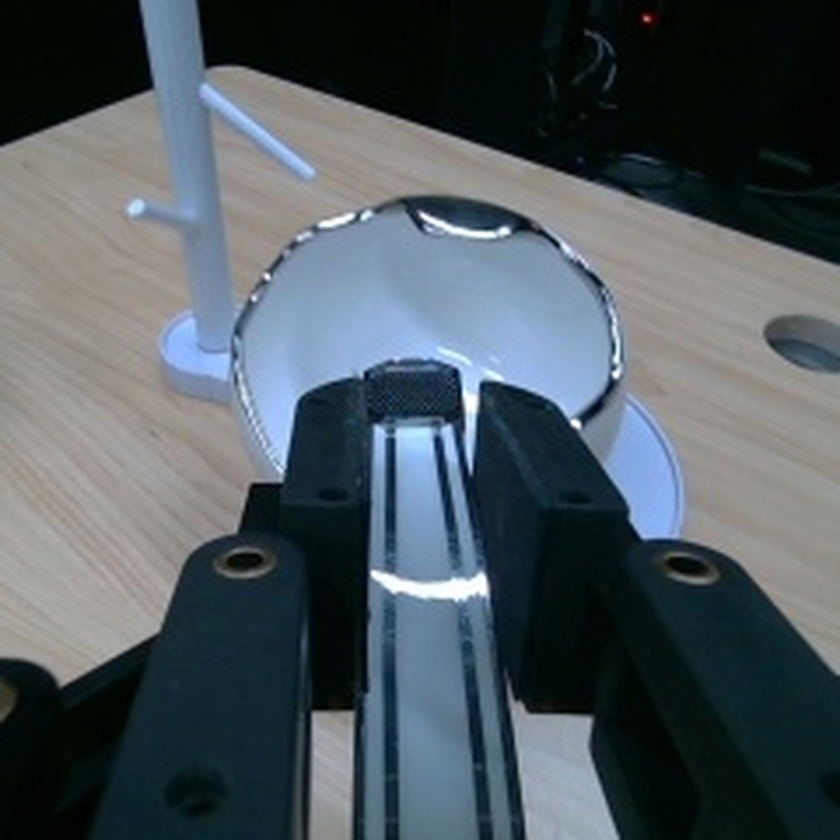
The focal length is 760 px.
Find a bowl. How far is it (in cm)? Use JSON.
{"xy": [428, 274], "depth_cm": 30.6}
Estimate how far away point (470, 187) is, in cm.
51.8
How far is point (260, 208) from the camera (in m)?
0.500
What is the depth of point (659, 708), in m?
0.062
